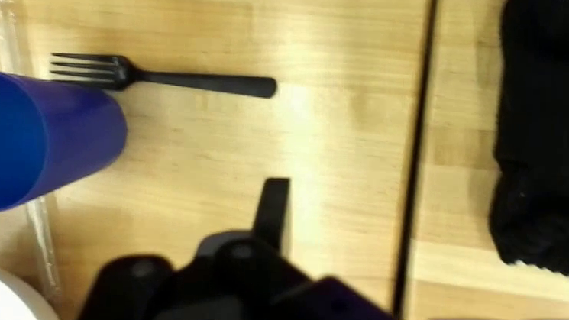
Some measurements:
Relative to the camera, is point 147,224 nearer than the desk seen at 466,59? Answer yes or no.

No.

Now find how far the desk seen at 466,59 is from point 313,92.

10.3 cm.

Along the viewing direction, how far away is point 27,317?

42.1 cm.

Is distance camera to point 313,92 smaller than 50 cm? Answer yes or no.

Yes.

